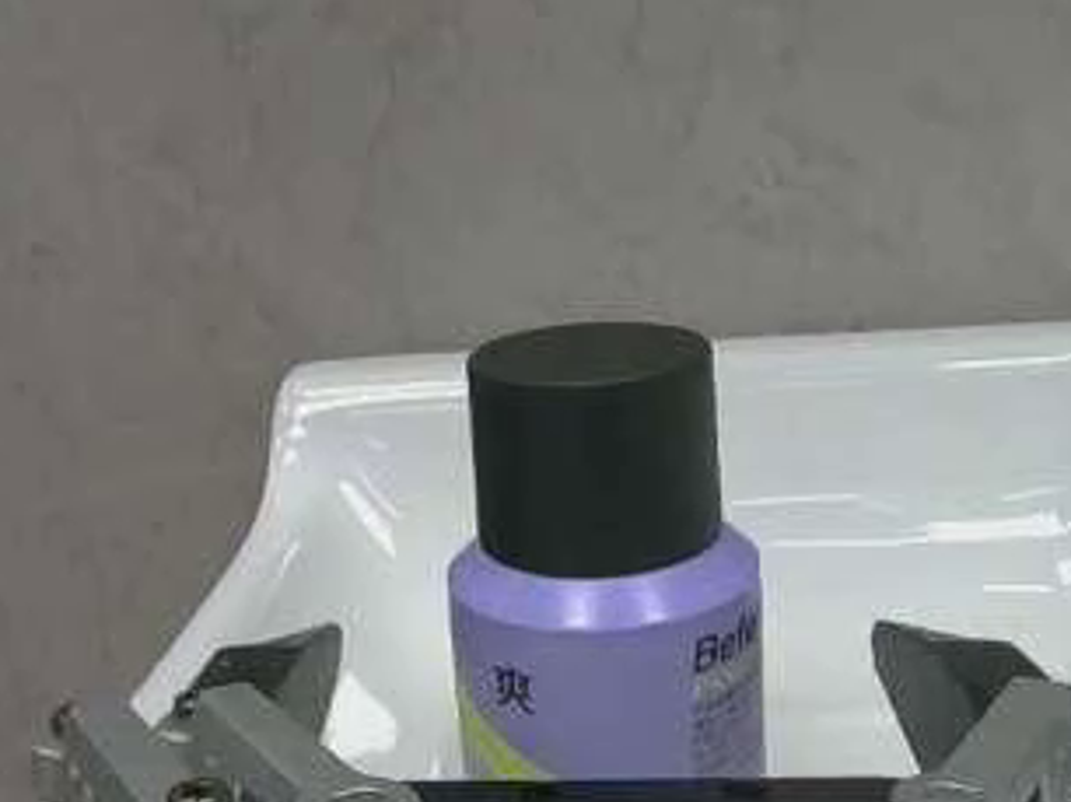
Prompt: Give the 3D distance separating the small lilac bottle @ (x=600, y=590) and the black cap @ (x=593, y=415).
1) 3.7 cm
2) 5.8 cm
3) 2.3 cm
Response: 3

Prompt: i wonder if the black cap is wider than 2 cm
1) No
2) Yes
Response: 2

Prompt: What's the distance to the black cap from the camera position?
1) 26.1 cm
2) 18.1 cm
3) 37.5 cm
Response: 2

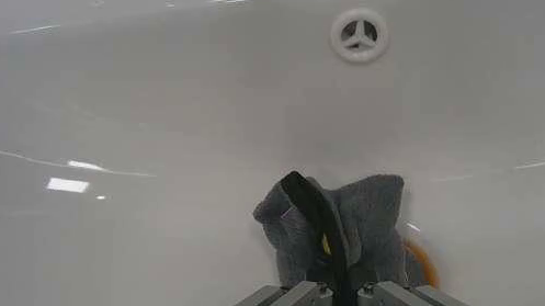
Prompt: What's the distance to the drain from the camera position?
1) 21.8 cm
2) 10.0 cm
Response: 1

